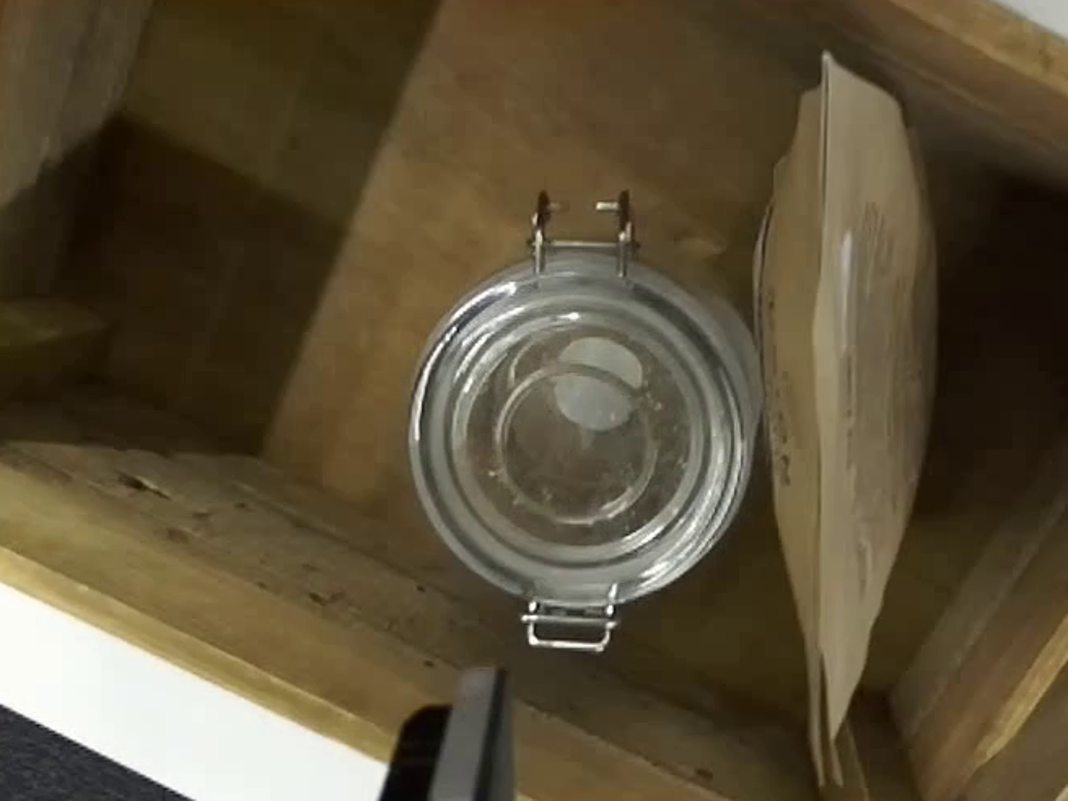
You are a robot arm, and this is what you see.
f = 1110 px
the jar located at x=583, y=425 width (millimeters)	96
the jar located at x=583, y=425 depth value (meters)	0.296
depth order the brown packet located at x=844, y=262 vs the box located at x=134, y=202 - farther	box
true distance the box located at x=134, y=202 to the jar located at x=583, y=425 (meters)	0.202
